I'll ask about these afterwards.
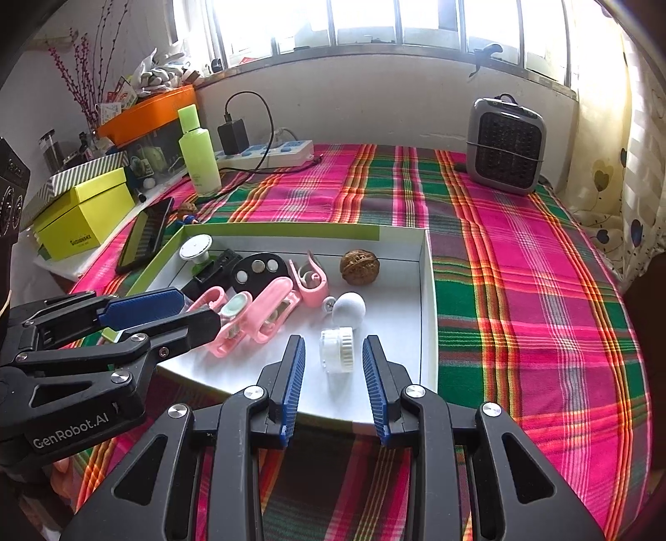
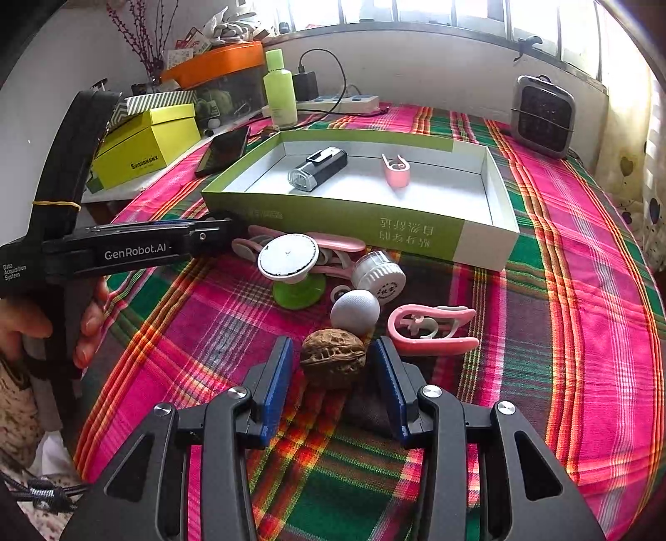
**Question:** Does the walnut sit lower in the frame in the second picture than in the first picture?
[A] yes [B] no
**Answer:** A

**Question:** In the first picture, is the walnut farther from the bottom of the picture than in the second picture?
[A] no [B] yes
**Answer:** B

